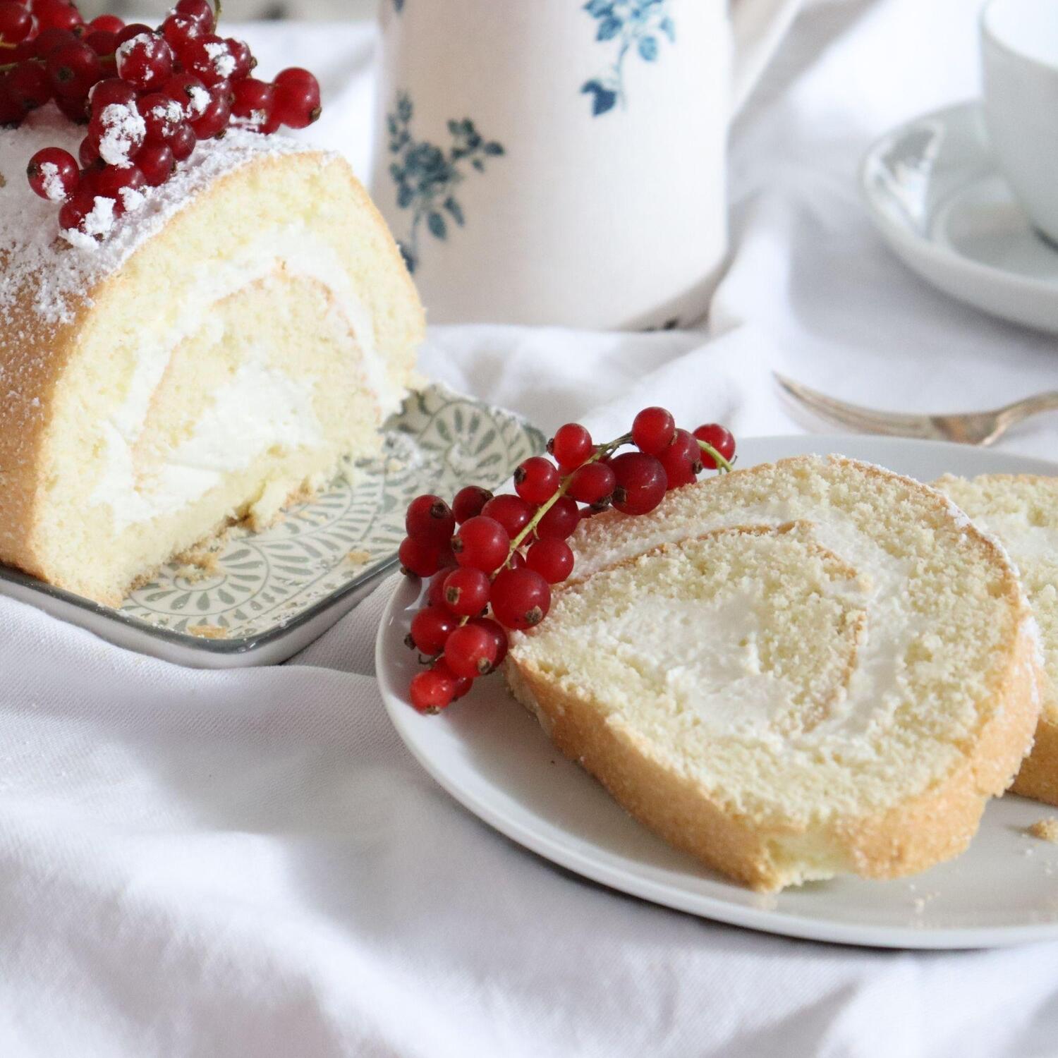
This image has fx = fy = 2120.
is the red currant cluster at column 529, row 541 nearer to camera compared to the spot at pixel column 779, row 400
1: Yes
2: No
1
Where along the depth axis is the cake slice at column 791, row 669, counting from the camera?
1: 0.355 m
2: 0.186 m
3: 0.678 m
4: 0.097 m
1
I'd like to know the distance between the red currant cluster at column 529, row 541 and the cake slice at column 791, row 669.
1: 0.029 m
2: 0.057 m
2
If you stretched a string from the spot at pixel column 919, row 701 straight to the spot at pixel column 779, row 400, how long would it be?
1: 0.156 m
2: 0.289 m
3: 0.084 m
4: 0.538 m
1
Find the distance between the spot at pixel column 1045, row 853 and the camera.
1: 0.344 m
2: 1.632 m
3: 0.749 m
4: 0.158 m
1
Is the spot at pixel column 312, row 811 at less than 0.2 m from the camera?
1: No
2: Yes
1
